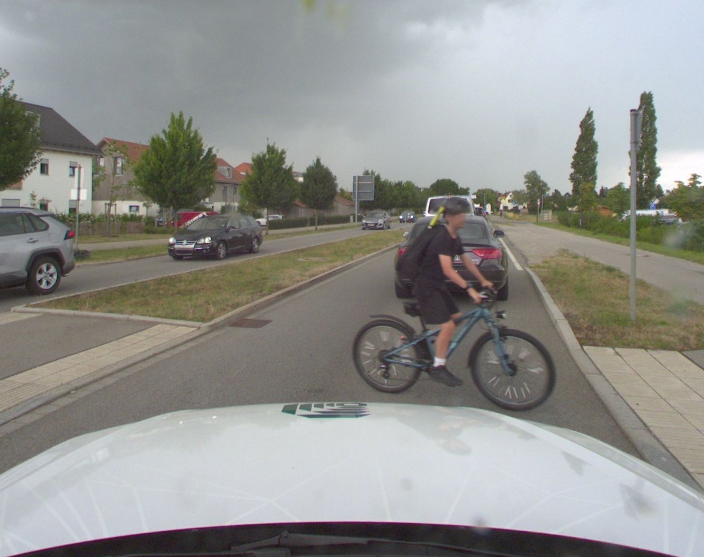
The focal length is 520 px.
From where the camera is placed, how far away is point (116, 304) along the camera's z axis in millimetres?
7983

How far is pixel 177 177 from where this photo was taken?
2531 cm

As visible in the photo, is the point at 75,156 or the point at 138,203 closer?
the point at 75,156

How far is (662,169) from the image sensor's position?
69.9m

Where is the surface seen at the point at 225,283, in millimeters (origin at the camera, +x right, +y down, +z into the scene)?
(-2525, 73, 10162)

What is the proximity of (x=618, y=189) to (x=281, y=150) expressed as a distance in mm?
29213

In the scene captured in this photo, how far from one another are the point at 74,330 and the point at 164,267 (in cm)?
805

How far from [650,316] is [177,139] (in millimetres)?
24008

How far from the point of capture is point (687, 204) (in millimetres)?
32062

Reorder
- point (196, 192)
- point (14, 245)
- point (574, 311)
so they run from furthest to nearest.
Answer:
point (196, 192)
point (14, 245)
point (574, 311)

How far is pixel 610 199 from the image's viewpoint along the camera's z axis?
46673 mm

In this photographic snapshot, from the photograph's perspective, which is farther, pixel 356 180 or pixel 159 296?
pixel 356 180

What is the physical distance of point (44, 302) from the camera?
8.01 metres

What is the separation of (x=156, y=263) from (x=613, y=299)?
12.1 metres

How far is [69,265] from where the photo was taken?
1003 cm

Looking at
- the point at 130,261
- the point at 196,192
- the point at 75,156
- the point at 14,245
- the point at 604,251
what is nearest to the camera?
the point at 14,245

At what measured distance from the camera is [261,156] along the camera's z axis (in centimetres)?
3789

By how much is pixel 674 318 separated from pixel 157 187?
23.9 metres

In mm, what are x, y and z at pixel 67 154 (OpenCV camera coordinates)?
(-21463, -9148, 36670)

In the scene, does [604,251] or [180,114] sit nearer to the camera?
[604,251]

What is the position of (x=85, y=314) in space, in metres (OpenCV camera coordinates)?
(-3.86, 0.49, 7.34)

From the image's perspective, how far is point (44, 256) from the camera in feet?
31.7

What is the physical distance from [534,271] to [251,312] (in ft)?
21.9
